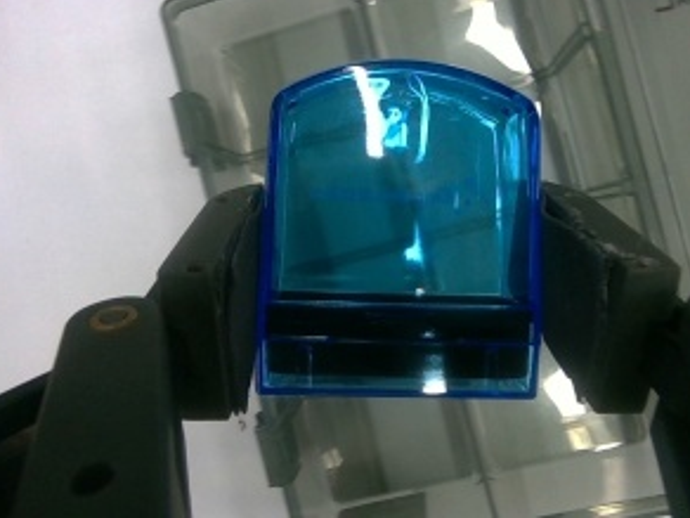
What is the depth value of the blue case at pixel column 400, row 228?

approx. 8.9 cm

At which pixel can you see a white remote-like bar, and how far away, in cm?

not found

